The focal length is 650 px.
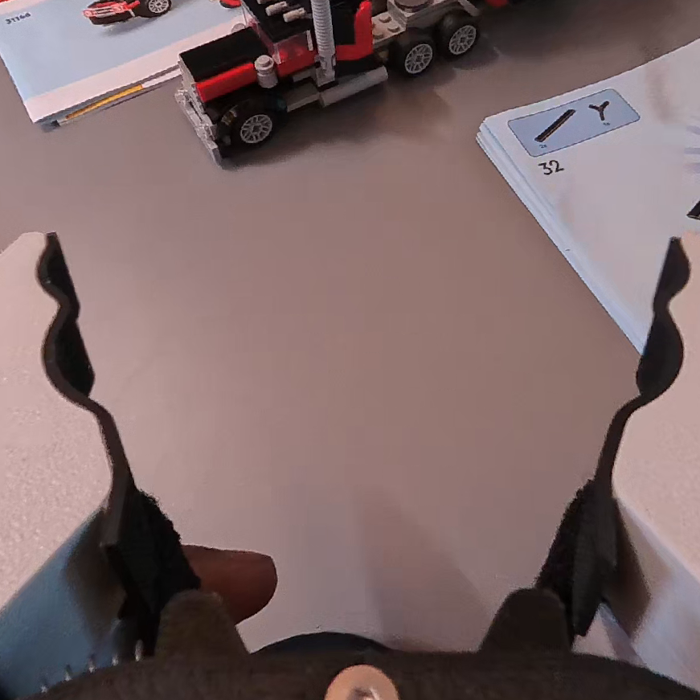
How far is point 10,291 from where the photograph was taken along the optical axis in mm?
103

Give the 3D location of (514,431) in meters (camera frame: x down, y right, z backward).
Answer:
(0.024, 0.054, -0.215)

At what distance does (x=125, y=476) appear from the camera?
76mm

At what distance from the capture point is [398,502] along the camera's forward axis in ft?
0.684

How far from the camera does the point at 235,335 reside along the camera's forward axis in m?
0.237

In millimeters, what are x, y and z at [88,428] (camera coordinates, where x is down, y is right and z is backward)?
(9, -31, -81)

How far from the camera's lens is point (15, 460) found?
0.078 metres

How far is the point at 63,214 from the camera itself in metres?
0.265

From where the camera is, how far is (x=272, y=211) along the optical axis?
0.258m

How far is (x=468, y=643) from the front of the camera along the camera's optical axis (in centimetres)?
19.2

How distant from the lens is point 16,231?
0.864 feet
